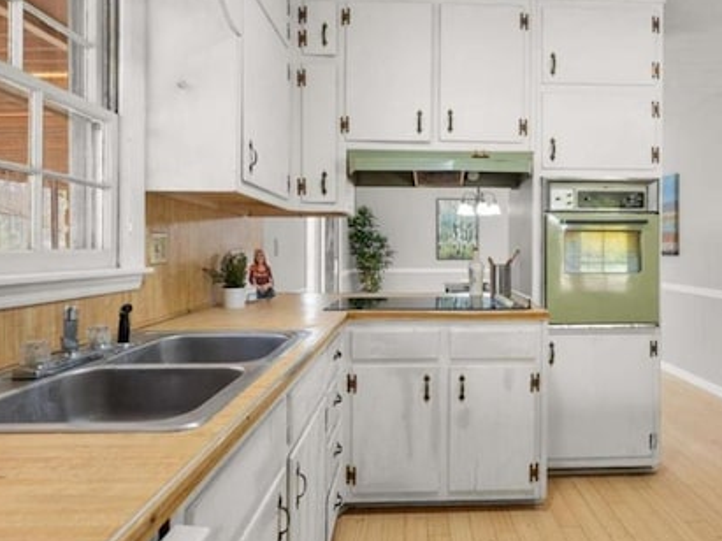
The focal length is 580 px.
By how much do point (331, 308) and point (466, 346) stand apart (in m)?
0.64

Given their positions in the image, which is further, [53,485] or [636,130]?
[636,130]

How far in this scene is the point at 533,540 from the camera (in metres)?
2.34

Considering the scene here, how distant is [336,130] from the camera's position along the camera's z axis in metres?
3.05

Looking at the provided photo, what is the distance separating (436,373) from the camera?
2.59 m

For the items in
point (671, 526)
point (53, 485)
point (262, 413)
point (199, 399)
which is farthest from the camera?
point (671, 526)

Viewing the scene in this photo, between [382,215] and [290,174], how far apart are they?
3.60 meters

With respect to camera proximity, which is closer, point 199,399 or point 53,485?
point 53,485

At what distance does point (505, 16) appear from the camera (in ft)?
9.57

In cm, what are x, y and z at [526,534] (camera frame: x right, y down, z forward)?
(69, 110, 238)

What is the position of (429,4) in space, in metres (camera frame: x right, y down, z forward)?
(0.36, -1.38, 2.96)

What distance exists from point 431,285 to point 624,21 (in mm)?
3980

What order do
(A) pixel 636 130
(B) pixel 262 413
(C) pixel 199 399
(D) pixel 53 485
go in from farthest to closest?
(A) pixel 636 130, (C) pixel 199 399, (B) pixel 262 413, (D) pixel 53 485

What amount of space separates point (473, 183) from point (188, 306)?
160 cm

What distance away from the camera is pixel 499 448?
258cm

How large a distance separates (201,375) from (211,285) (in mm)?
1384

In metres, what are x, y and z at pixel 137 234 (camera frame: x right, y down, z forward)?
(-0.74, -0.13, 2.10)

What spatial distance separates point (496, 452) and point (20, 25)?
2.29 meters

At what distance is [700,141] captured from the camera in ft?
15.2

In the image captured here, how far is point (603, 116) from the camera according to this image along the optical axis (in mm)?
2885

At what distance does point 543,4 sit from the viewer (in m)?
2.90

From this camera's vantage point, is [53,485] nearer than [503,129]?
Yes

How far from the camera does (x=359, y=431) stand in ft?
8.63
